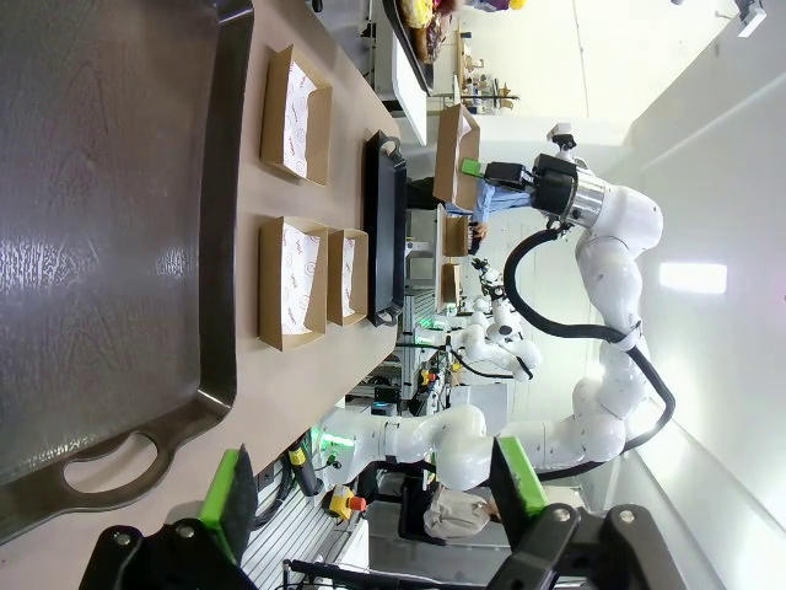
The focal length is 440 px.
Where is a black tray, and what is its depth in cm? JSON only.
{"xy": [377, 196], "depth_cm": 84.0}
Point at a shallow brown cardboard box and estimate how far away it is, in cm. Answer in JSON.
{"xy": [359, 298], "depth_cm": 78.2}
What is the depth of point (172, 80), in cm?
28.5
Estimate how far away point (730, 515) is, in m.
1.73
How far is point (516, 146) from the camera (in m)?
4.24
